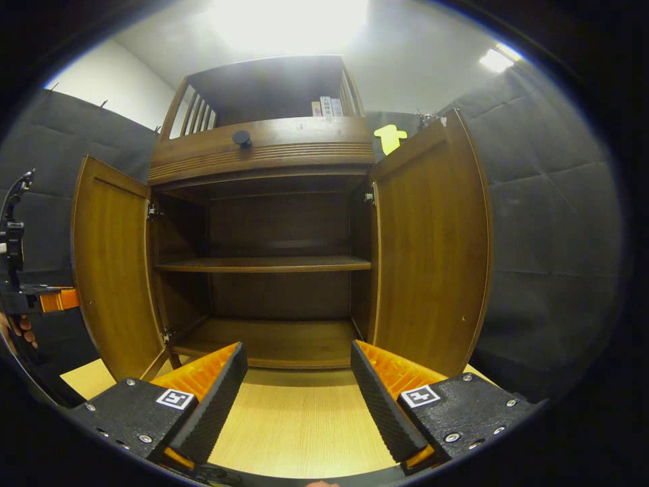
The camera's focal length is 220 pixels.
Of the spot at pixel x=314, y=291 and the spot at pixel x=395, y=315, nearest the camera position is the spot at pixel x=395, y=315.
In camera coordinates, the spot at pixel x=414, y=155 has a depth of 11.1 inches.
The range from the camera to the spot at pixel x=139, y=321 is 13.3 inches.
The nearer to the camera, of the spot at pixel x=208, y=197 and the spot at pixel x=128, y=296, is the spot at pixel x=128, y=296.
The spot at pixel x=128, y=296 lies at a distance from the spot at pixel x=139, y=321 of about 3.2 inches.
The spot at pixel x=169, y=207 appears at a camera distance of 19.4 inches.
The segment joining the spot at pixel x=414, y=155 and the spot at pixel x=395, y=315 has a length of 12.4 inches.
